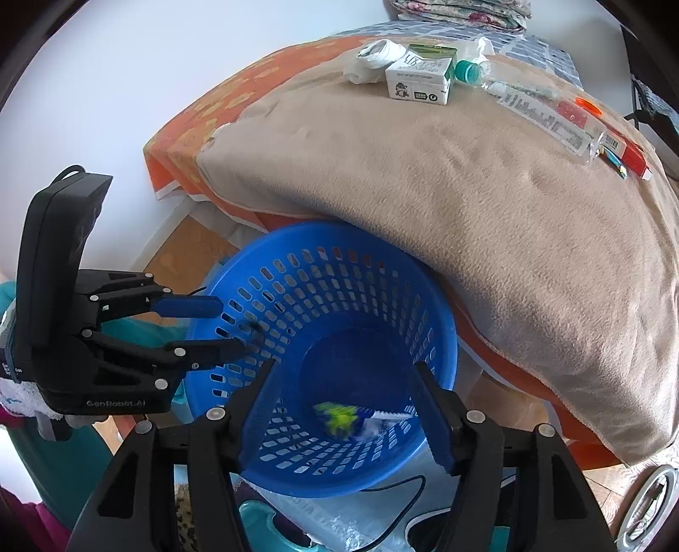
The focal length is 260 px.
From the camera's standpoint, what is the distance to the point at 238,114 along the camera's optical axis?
0.336m

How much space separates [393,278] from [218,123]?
0.398 meters

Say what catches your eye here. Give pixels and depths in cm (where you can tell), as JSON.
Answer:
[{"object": "white carton", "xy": [419, 76], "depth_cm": 18.6}, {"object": "teal cap", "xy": [471, 71]}, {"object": "orange patterned sheet", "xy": [221, 106], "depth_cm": 40.2}]

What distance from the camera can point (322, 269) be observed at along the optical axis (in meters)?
0.319

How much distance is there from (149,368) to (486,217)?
0.735 feet

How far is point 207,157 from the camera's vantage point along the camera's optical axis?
28.5 centimetres

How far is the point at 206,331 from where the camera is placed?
0.252 metres

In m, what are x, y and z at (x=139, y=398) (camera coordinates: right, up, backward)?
(-0.095, -0.049, -0.088)

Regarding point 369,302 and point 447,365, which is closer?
point 447,365

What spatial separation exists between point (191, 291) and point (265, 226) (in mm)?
384

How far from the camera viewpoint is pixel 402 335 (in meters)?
0.369

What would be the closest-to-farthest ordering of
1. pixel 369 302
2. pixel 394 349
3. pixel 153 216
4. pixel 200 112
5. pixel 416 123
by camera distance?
pixel 416 123 < pixel 369 302 < pixel 394 349 < pixel 200 112 < pixel 153 216

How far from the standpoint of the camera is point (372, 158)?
194 millimetres

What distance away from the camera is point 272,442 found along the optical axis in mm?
251

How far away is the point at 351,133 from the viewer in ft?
0.701

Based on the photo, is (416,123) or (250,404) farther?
(416,123)

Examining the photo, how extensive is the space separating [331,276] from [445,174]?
0.197 metres

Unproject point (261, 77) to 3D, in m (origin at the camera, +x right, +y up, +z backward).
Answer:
(-0.190, 0.510, -0.433)
